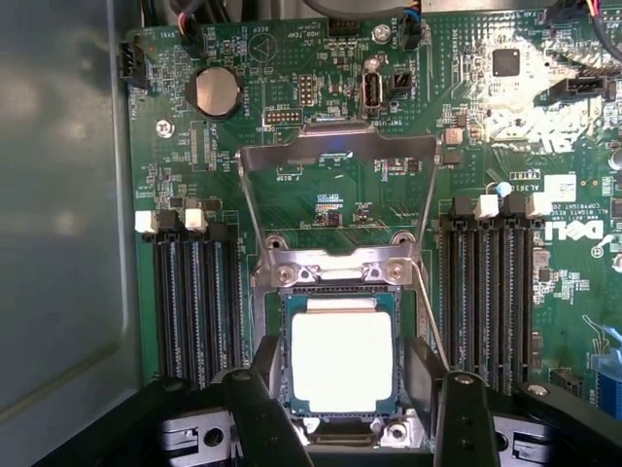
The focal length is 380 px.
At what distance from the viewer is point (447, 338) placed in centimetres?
16.3

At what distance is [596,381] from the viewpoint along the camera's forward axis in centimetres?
16.5

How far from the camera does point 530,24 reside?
15.6cm

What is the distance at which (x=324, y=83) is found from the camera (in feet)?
0.53

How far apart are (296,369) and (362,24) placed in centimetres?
14.8

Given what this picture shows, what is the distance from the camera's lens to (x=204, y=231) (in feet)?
0.50

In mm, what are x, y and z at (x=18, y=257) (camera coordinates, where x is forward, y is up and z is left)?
(109, -6, 84)

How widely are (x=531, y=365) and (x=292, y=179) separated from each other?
0.13 metres

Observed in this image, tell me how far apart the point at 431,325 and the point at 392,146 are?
0.254ft

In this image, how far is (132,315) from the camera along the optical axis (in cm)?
16.8

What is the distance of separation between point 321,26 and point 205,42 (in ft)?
0.16

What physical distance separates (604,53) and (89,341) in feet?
0.77

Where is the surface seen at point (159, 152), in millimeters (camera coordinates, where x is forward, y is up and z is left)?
(167, 38, 66)

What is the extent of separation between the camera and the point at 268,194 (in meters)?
0.17

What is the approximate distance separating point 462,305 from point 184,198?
12.9cm

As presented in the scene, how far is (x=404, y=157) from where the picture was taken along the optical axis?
16.2 cm

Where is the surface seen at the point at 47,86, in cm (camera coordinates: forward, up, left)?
(12.2, 4.9, 8.5)

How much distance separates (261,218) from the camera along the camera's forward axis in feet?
0.55
